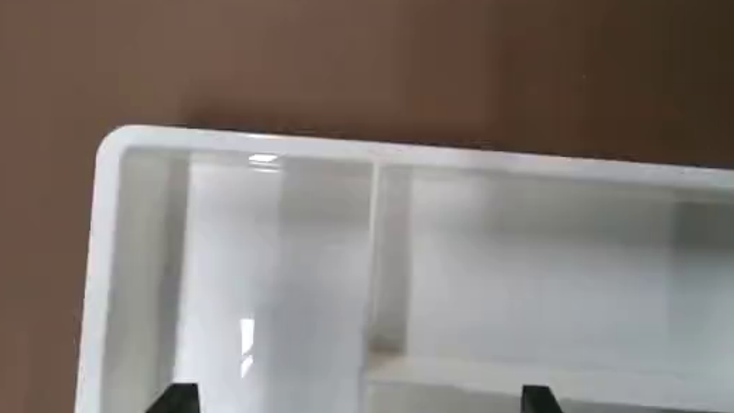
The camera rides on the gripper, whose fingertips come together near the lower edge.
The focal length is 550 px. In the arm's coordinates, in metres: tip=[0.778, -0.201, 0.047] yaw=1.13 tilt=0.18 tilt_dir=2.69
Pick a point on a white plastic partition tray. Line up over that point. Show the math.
White plastic partition tray: at (359, 300)
Where the gripper would land: (370, 367)
Gap right in the picture ≈ -0.005 m
Gap up in the picture ≈ 0.022 m
Picture right, in the arm's axes = (cos(yaw), sin(yaw)) = (cos(1.13), sin(1.13)) = (0.427, 0.904)
Picture up, in the arm's axes = (-sin(yaw), cos(yaw)) = (-0.904, 0.427)
Move = gap right * picture right + gap up * picture up = -0.005 * (0.427, 0.904) + 0.022 * (-0.904, 0.427) = (-0.022, 0.005) m
Goal = tip + move = (0.778, -0.201) + (-0.022, 0.005) = (0.756, -0.196) m
Distance to move = sqrt((-0.022)^2 + 0.005^2) = 0.023 m
Lined up already (within 0.02 m)? 0.023 >= 0.02, so no
